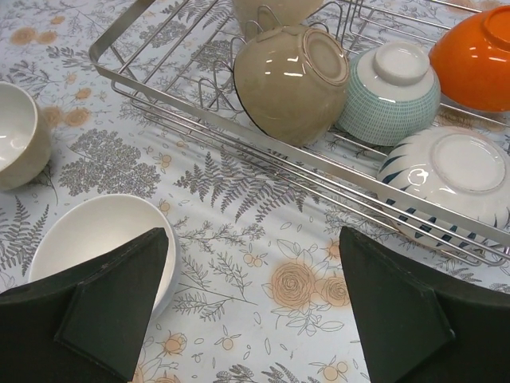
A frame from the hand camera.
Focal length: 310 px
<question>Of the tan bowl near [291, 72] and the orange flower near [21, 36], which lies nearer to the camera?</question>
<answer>tan bowl</answer>
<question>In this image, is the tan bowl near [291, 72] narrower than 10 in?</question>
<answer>Yes</answer>
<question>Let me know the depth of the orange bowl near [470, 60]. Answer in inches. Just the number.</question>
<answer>11.9</answer>
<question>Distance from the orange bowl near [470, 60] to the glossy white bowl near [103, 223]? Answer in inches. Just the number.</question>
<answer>15.1</answer>
